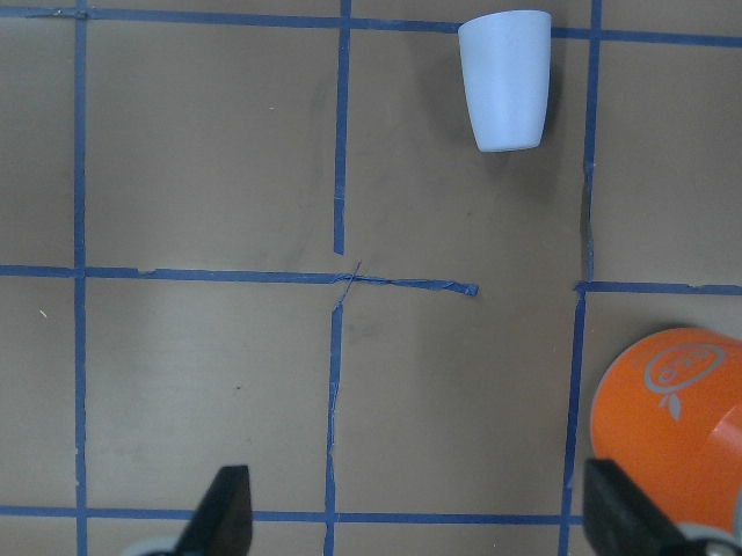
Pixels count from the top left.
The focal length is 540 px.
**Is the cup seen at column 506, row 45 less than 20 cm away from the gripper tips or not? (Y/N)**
N.

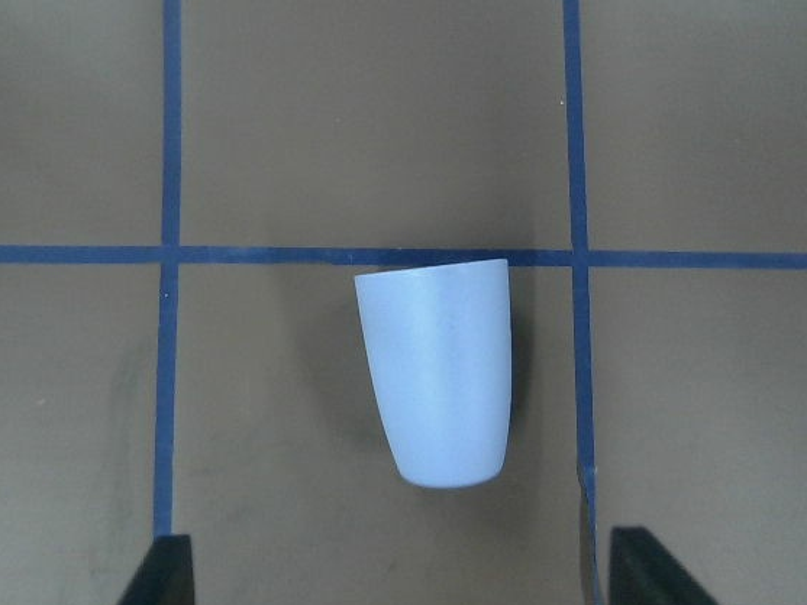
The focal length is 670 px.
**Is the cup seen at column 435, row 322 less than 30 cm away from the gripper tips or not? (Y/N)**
Y.

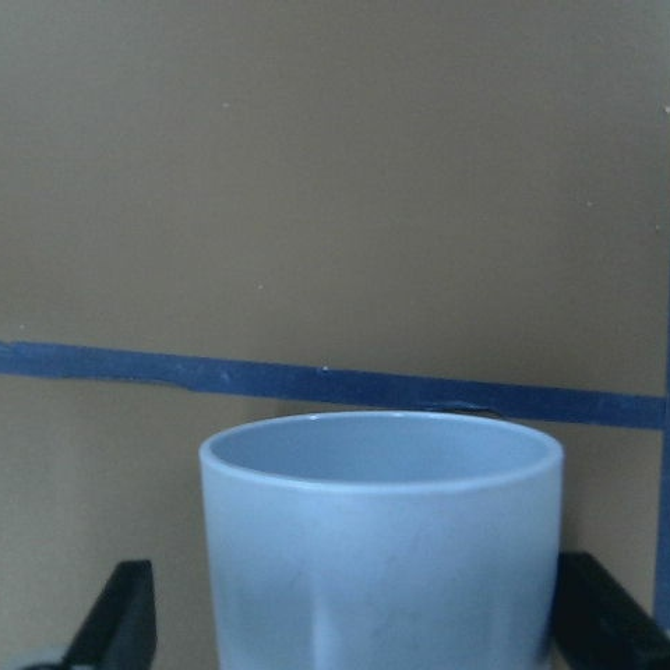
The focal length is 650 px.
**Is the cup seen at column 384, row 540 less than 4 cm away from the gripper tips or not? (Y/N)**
N.

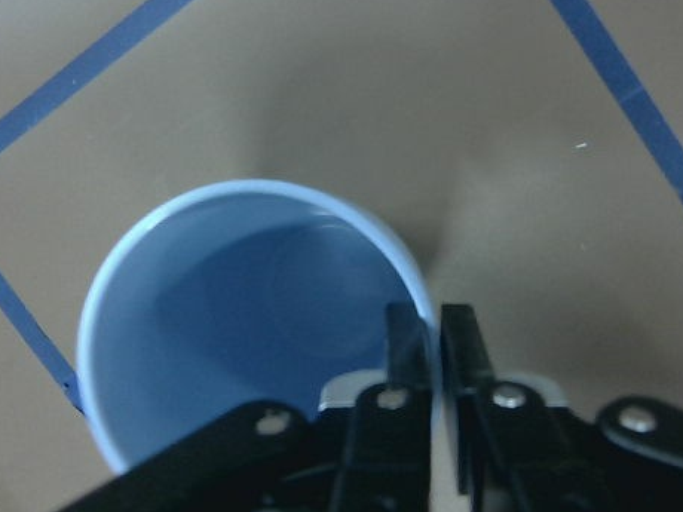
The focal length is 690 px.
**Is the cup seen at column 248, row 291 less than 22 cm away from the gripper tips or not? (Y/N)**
Y.

